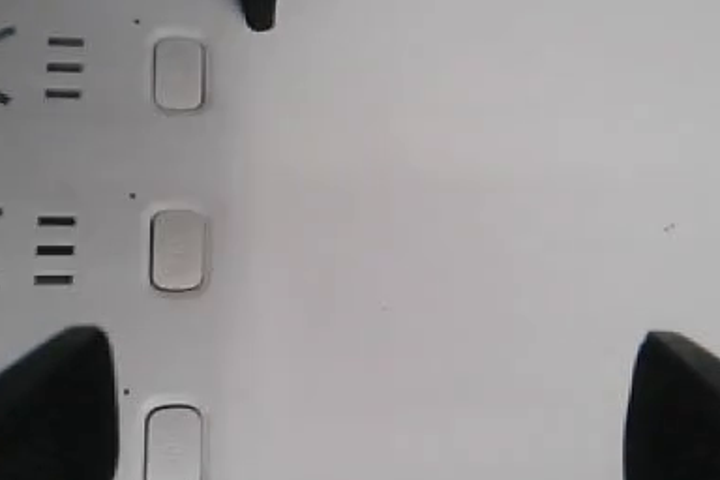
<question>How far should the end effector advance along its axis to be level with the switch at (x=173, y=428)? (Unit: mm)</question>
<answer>66</answer>
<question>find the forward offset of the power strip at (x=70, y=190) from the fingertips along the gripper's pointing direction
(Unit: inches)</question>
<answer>3.6</answer>
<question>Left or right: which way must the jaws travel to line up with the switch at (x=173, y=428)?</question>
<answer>left</answer>
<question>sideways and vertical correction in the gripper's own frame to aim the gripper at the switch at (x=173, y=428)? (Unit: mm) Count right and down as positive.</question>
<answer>[-41, 43]</answer>
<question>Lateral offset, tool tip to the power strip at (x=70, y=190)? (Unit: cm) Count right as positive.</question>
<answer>-6.5</answer>
